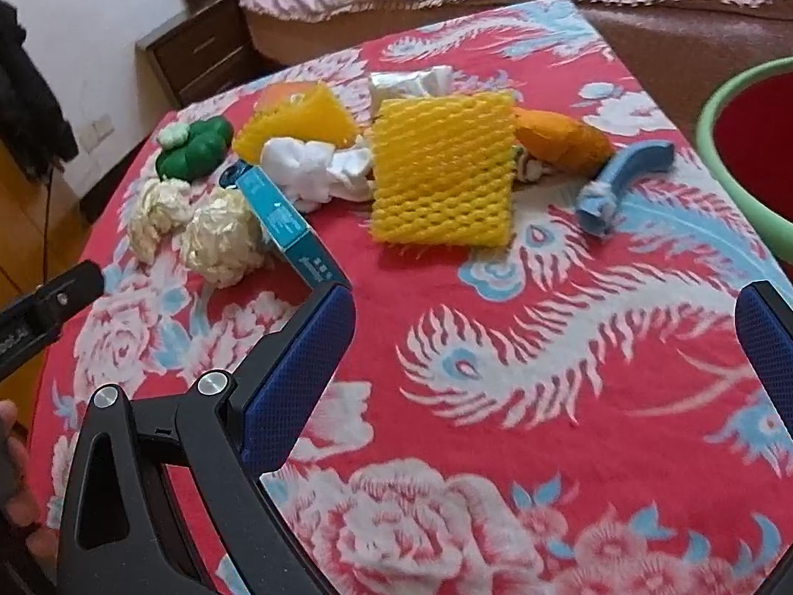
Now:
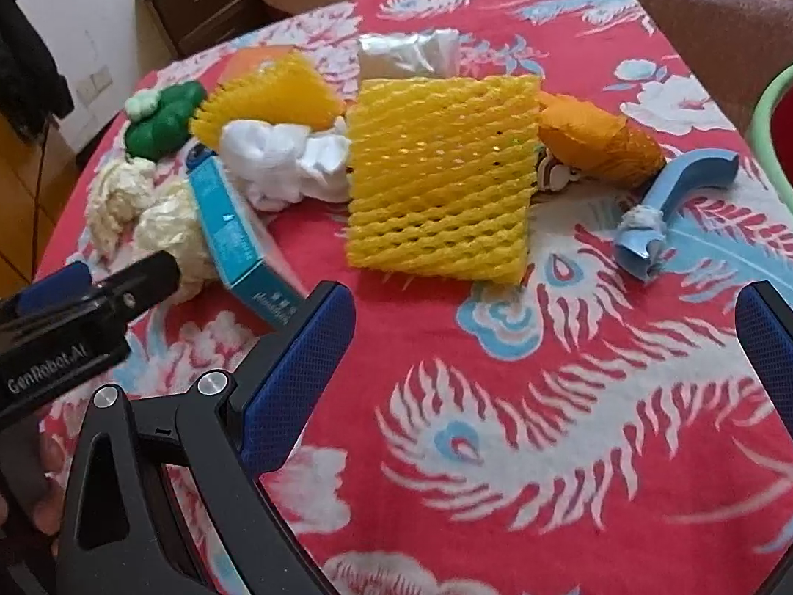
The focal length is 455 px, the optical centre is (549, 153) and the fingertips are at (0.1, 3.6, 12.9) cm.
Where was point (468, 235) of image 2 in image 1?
[465, 211]
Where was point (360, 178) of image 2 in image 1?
[382, 172]
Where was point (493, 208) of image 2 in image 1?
[483, 189]
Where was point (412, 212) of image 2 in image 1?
[422, 196]
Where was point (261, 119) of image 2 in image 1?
[295, 138]
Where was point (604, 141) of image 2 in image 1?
[563, 135]
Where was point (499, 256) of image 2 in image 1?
[489, 223]
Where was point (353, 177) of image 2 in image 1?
[375, 174]
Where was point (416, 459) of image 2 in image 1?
[427, 380]
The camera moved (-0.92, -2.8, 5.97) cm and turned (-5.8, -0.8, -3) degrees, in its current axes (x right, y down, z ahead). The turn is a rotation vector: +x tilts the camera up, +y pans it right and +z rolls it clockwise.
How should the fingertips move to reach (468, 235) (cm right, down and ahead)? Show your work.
Same point in image 1: (465, 211)
Lens distortion: small
With the camera's turn undone = (465, 211) rotated by (5.8, 0.8, 3) degrees = (470, 160)
Parallax in y = 160 - 235 = -75 px
Pixels from centre = 160 - 153 = 7 px
Depth = (focal length × move down - pixels from centre × move ahead) / parallax = (455 × (-2.8) - 7 × 5.97) / (-75) = (-1274 - 41.79) / (-75) = -1315.79 / (-75) = 17.5 cm
Right of the camera = (x - centre x) × depth / focal length = (468 - 549) × 17.5 / 455 = -3.1 cm
Down from the camera = (y - centre y) × depth / focal length = (235 - 153) × 17.5 / 455 = 3.2 cm
Offset = (right, down, depth) - fingertips = (-3.1, 3.2, 17.5) - (0.1, 3.6, 12.9) = (-3.2, -0.4, 4.6) cm
Between the fingers? no
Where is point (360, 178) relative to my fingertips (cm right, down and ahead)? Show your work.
Same point in image 1: (382, 172)
Lens distortion: small
With the camera's turn undone = (382, 172) rotated by (5.8, 0.8, 3) degrees = (389, 117)
Parallax in y = 117 - 178 = -61 px
Pixels from centre = 117 - 153 = -36 px
Depth = (focal length × move down - pixels from centre × move ahead) / parallax = (455 × (-2.8) - (-36) × 5.97) / (-61) = (-1274 - (-214.92)) / (-61) = -1059.08 / (-61) = 17.4 cm
Right of the camera ≈ -7.7 cm
Down from the camera ≈ 1.0 cm
Offset = (right, down, depth) - fingertips = (-7.7, 1.0, 17.4) - (0.1, 3.6, 12.9) = (-7.8, -2.6, 4.5) cm
Between the fingers? no
